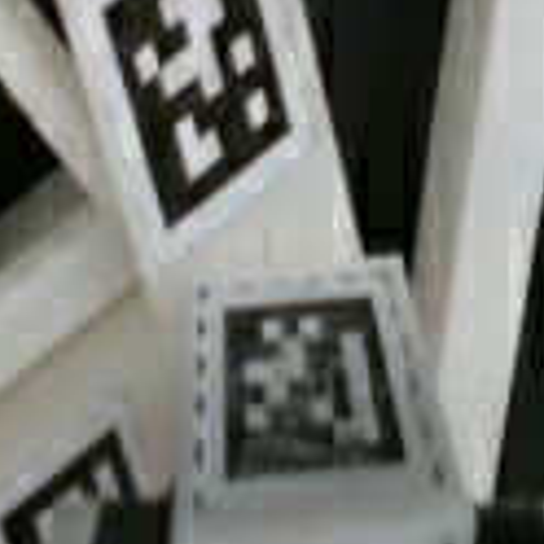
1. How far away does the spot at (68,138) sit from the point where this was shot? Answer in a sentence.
That's 104 mm.
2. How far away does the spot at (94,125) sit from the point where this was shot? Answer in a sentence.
That's 104 mm.
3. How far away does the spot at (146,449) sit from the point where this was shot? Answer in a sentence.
That's 107 mm.
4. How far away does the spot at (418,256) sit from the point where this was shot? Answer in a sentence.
That's 202 mm.
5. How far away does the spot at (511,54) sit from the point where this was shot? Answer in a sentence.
That's 171 mm.
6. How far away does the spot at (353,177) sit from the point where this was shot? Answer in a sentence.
That's 205 mm.
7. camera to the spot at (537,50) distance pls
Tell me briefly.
171 mm or so.
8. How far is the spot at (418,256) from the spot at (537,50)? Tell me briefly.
Around 48 mm, point to point.
